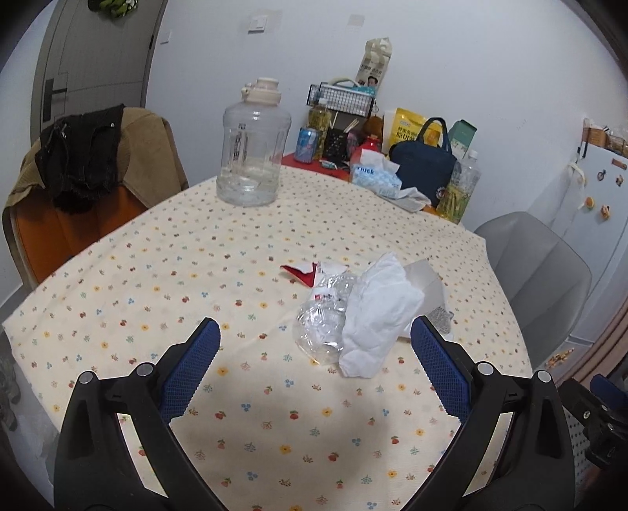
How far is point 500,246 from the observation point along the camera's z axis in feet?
2.024

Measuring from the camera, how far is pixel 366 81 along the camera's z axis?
793 mm

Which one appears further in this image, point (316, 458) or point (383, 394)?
point (383, 394)

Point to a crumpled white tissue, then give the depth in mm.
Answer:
[377, 311], 196 mm

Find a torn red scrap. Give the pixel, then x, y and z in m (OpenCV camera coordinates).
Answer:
(302, 276), at (-0.013, 0.030, 0.284)

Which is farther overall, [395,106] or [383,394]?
[395,106]

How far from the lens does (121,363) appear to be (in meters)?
0.140

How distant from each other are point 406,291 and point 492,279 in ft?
1.250

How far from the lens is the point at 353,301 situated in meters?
0.205

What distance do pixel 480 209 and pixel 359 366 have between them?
1.148 m

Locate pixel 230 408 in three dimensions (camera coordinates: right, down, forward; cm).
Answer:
(-6.3, 11.8, 14.6)

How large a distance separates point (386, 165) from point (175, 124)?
51.06 inches

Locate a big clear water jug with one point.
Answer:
(253, 157)

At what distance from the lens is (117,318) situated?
172mm

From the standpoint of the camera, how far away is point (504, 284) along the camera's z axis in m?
0.593

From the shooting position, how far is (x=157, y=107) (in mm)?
1129

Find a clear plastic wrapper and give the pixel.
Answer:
[322, 326]

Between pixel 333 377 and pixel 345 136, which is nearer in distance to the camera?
pixel 333 377

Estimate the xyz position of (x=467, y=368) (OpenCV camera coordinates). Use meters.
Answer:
(0.054, 0.041, 0.065)

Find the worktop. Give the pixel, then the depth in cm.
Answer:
(165, 275), 23.7 cm

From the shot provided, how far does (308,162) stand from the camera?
76.3 centimetres

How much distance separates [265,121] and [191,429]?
403 millimetres
